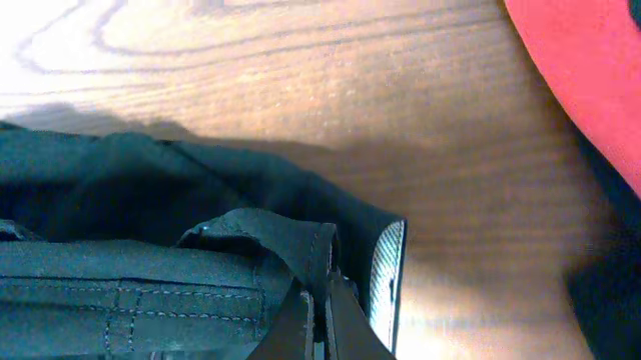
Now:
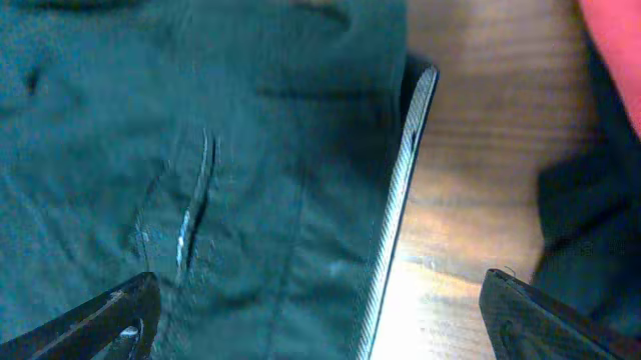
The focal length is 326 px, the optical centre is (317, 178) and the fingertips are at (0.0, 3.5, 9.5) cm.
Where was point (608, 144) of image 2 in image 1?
[634, 238]
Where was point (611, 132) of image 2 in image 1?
[629, 223]
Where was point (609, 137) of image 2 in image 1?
[629, 229]
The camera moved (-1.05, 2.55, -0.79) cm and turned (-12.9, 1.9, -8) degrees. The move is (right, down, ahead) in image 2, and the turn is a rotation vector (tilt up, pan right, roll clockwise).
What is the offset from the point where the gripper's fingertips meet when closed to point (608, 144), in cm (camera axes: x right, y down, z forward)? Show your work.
Same point in image 1: (634, 238)
Lens distortion: small
Corrected for the turn = (634, 238) rotated by (12.9, -1.9, 8) degrees = (599, 204)
Disparity in y = 204 - 144 = 60 px
Pixels from centre = 204 - 178 = 26 px
Depth = (focal length * move down - pixels from centre * move ahead) / disparity = (326 * 2.55 - 26 * (-0.79)) / 60 = (831.3 - (-20.54)) / 60 = 851.84 / 60 = 14.2 cm
Right of the camera = (x - centre x) * depth / focal length = (608 - 317) * 14.2 / 326 = 12.7 cm
Down from the camera = (y - centre y) * depth / focal length = (144 - 178) * 14.2 / 326 = -1.5 cm
Offset = (right, down, depth) - fingertips = (12.7, -1.5, 14.2) - (0.0, 3.5, 9.5) = (12.7, -5.0, 4.7) cm
Between the fingers? no
